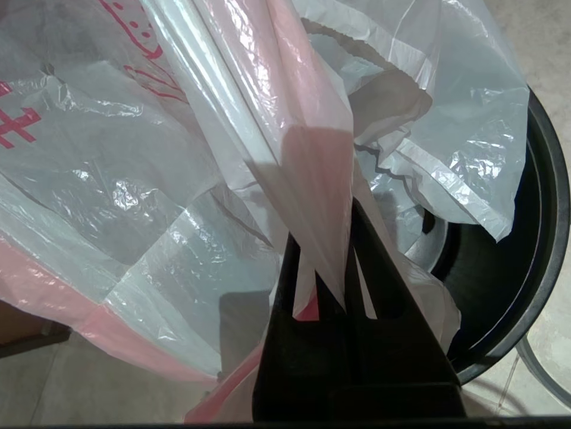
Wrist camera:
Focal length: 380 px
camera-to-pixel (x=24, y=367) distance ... 63.2 centimeters.
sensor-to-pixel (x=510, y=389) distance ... 43.1 centimeters.
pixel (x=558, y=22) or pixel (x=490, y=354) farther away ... Pixel (x=558, y=22).
